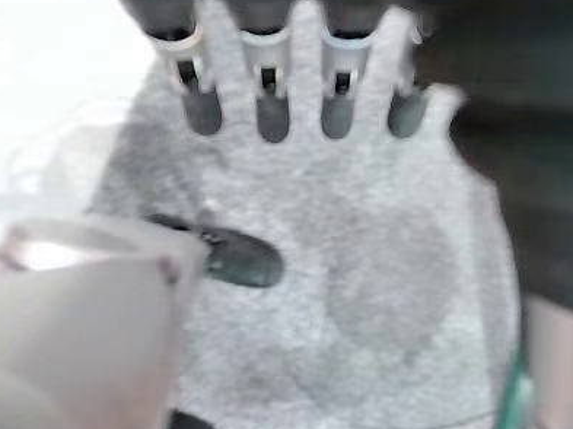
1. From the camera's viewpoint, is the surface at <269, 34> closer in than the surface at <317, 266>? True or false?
true
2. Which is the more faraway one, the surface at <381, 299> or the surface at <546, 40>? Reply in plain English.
Comparing how far the surface at <381, 299> and the surface at <546, 40> are from the camera, the farther is the surface at <381, 299>.
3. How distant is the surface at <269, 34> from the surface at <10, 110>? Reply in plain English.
The surface at <269, 34> lies at a distance from the surface at <10, 110> of about 58.6 cm.
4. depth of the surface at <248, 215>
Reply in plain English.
The surface at <248, 215> has a depth from the camera of 65.8 cm.
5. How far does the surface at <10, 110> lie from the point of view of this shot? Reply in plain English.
From the lens, the surface at <10, 110> is about 61.1 cm away.
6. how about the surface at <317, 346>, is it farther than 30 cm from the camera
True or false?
true
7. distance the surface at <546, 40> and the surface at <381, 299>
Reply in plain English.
Straight-line distance, the surface at <546, 40> to the surface at <381, 299>: 67.5 cm.
